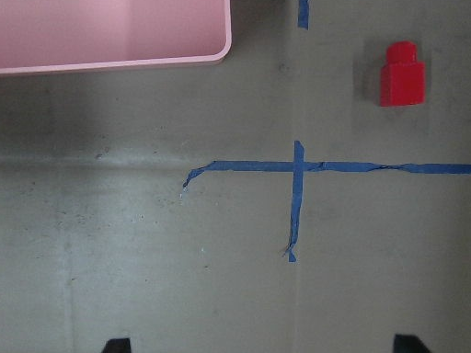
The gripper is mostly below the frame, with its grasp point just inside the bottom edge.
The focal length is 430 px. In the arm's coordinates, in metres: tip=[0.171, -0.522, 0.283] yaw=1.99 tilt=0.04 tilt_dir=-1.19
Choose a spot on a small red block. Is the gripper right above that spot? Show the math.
Small red block: pixel (403, 73)
Going straight down, the gripper lands at: (252, 221)
Offset right in the image: about 0.137 m
Offset up in the image: about 0.137 m
Image right, in the arm's axes = (cos(yaw), sin(yaw)) = (cos(1.99), sin(1.99)) = (-0.407, 0.913)
Image up, in the arm's axes = (-sin(yaw), cos(yaw)) = (-0.913, -0.407)
Move = offset right * image right + offset up * image up = 0.137 * (-0.407, 0.913) + 0.137 * (-0.913, -0.407) = (-0.181, 0.069) m
Goal = tip + move = (0.171, -0.522) + (-0.181, 0.069) = (-0.010, -0.453) m
Distance to move = sqrt((-0.181)^2 + 0.069^2) = 0.194 m
Lined up (within 0.02 m)? 0.194 >= 0.02, so no
